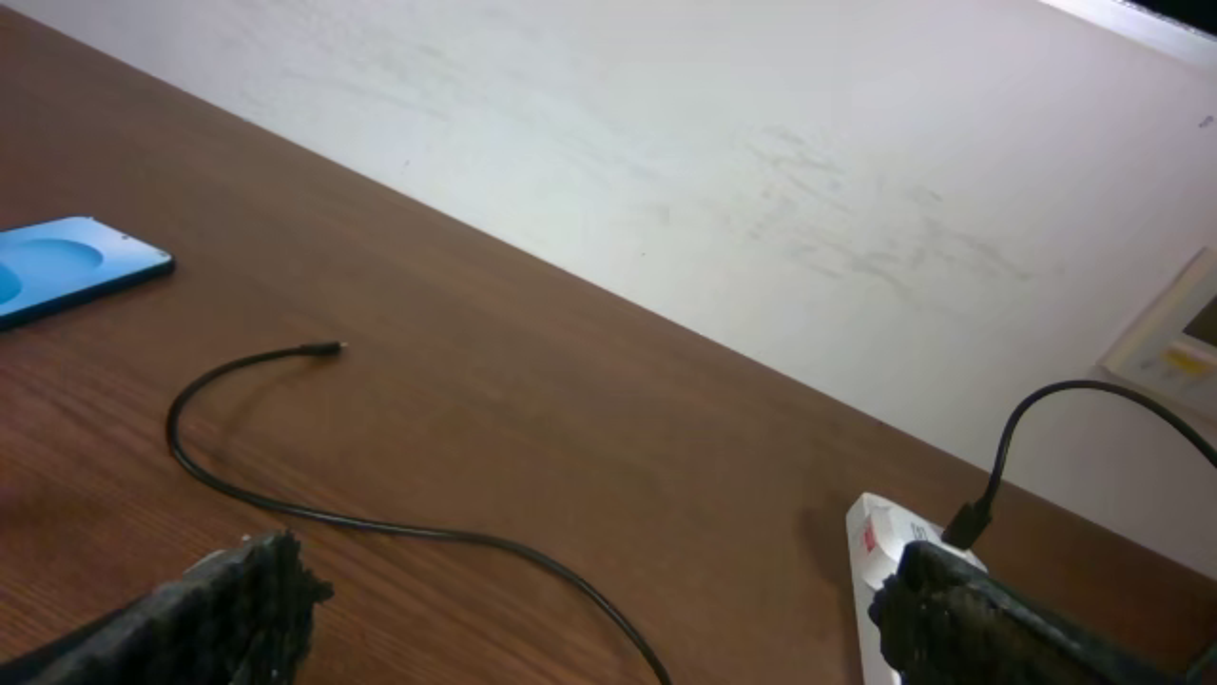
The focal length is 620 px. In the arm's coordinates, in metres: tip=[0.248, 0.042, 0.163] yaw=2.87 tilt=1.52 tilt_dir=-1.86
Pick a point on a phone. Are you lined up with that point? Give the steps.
Phone: pixel (69, 259)
Where the gripper would land if it went straight down: below the picture
Error right in the picture ≈ -0.282 m
Error up in the picture ≈ 0.274 m
Picture right, in the arm's axes = (cos(yaw), sin(yaw)) = (cos(2.87), sin(2.87)) = (-0.963, 0.268)
Picture up, in the arm's axes = (-sin(yaw), cos(yaw)) = (-0.268, -0.963)
Move = error right * picture right + error up * picture up = -0.282 * (-0.963, 0.268) + 0.274 * (-0.268, -0.963) = (0.198, -0.339) m
Target = tip + move = (0.248, 0.042) + (0.198, -0.339) = (0.446, -0.297) m
Distance to move = sqrt(0.198^2 + (-0.339)^2) = 0.393 m
Lined up (within 0.02 m)? 0.393 >= 0.02, so no
